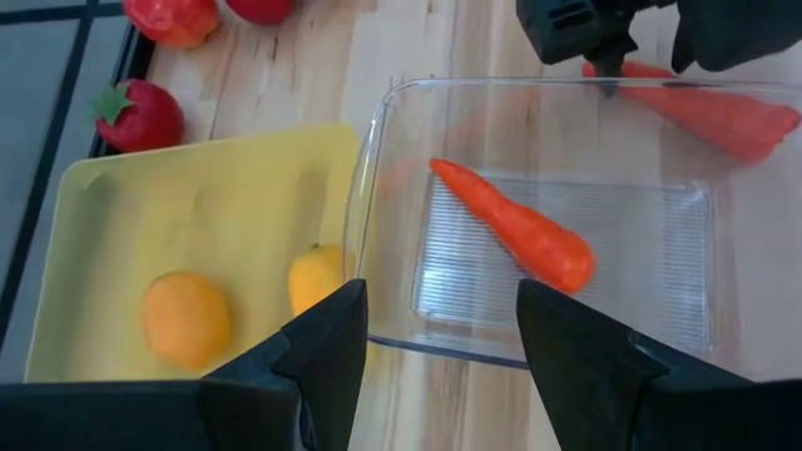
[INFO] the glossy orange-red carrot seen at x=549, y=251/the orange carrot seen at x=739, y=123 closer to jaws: The glossy orange-red carrot.
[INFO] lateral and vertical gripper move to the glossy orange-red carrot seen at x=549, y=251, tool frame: Right by 0.082 m, down by 0.046 m.
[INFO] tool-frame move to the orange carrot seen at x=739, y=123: Right by 0.213 m, up by 0.031 m, forward by 0.180 m.
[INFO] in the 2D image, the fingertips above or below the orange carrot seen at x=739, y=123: Below.
